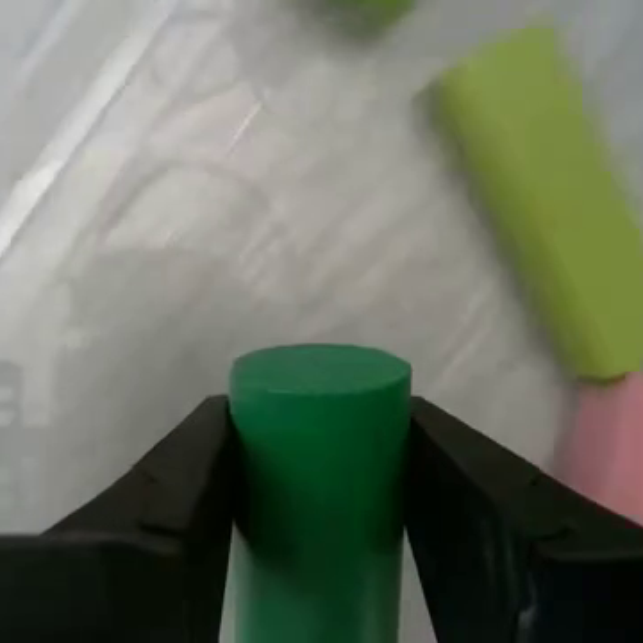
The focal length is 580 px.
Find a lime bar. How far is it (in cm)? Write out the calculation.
Location: (527, 136)
Opposite edges: (484, 51), (640, 362)
Size in pixels = √((640 − 484)² + (362 − 51)²) = 348 px
Real size ≈ 7.5 cm
Depth = focal length × real size ÷ size in pixels = 580 × 7.5 ÷ 348 = 12.5 cm
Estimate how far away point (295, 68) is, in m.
0.12
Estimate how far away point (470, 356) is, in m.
0.14
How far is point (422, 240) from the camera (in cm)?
13.2
